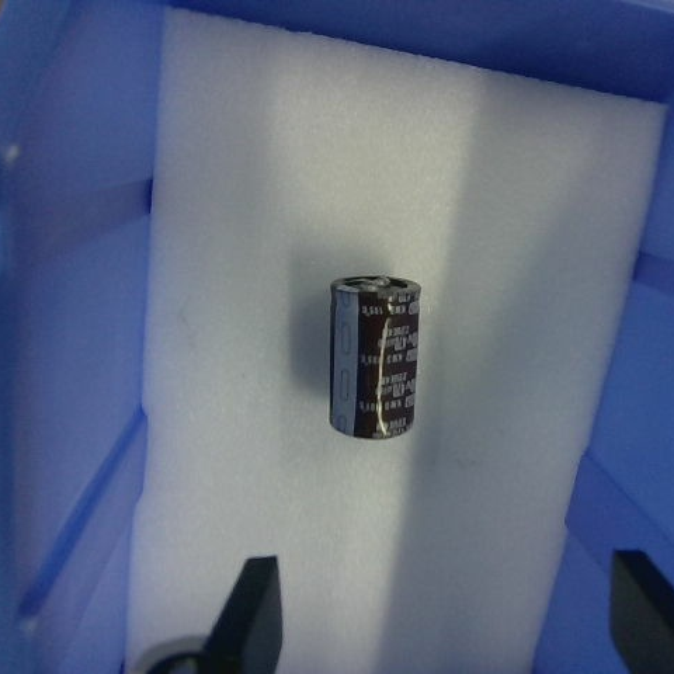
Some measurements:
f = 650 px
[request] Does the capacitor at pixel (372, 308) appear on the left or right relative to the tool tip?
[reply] left
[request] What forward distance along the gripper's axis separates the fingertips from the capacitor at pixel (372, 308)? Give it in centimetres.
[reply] about 5 cm
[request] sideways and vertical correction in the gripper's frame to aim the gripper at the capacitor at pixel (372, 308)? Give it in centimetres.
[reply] left by 2 cm / up by 6 cm
